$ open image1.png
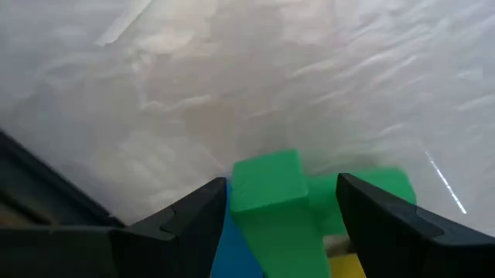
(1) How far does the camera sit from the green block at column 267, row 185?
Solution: 10.8cm.
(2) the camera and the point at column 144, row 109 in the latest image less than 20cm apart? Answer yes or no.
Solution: yes
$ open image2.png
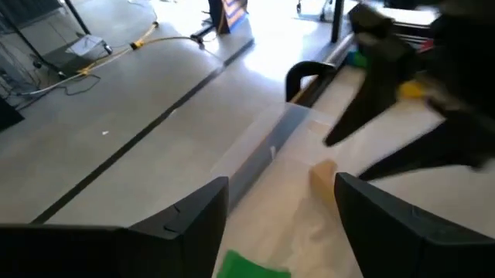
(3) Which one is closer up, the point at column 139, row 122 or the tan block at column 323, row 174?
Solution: The tan block at column 323, row 174, I think.
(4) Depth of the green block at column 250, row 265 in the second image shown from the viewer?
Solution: 22.5cm from the camera.
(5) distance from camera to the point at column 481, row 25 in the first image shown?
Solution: It's roughly 10.6cm from the lens.
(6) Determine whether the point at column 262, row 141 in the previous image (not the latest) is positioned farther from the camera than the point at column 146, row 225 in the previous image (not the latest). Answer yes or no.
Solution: yes
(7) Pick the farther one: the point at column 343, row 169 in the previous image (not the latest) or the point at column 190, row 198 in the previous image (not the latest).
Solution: The point at column 343, row 169 in the previous image (not the latest) is more distant.
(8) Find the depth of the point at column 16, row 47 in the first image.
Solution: It's 10.2cm away.
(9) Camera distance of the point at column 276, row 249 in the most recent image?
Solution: Around 24.6cm.
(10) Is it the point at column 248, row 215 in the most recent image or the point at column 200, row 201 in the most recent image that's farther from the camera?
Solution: The point at column 248, row 215 in the most recent image.
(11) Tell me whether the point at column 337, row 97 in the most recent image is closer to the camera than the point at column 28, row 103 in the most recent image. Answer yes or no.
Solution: yes
